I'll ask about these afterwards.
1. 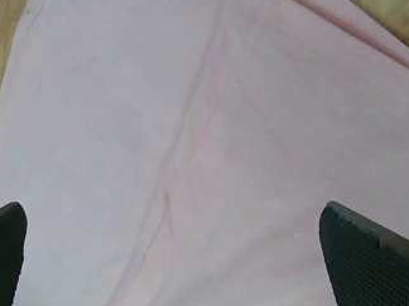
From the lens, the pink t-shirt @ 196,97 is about 31.4cm away.
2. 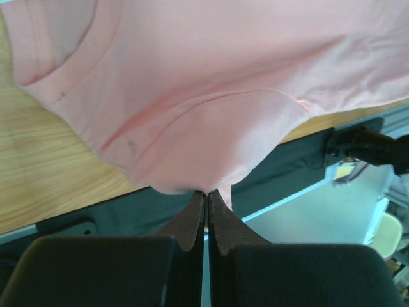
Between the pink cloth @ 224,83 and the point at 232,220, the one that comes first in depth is the point at 232,220.
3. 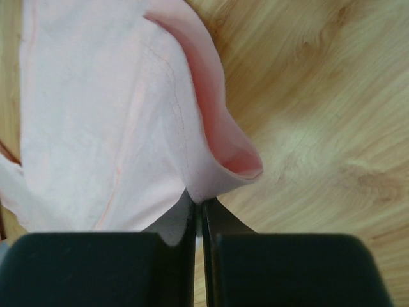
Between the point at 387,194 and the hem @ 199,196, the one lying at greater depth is the point at 387,194.
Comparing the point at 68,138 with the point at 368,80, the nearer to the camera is the point at 368,80.
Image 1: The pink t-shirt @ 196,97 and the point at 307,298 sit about 15.1cm from each other.
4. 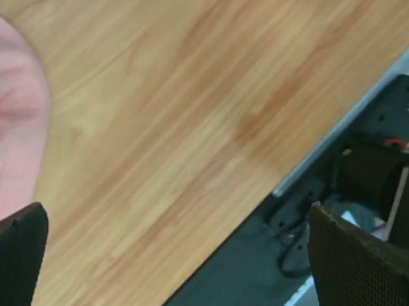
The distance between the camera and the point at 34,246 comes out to 13.1cm.
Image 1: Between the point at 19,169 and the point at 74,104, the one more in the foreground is the point at 74,104.
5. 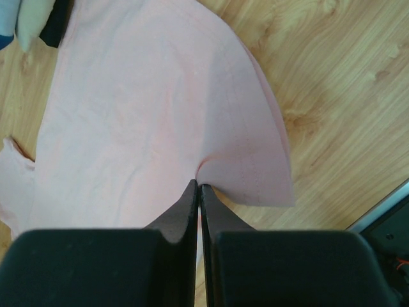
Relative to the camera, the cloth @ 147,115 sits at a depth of 35.3cm.
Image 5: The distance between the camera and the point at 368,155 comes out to 24.9cm.
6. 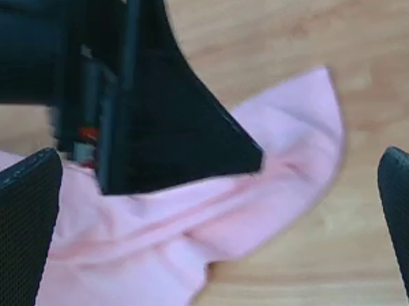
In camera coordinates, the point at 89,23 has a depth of 22.8cm.
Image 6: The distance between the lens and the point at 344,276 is 43.8cm.
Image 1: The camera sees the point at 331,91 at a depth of 27.1cm.
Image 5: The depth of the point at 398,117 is 23.3cm.
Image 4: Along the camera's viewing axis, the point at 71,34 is 28.7cm out.
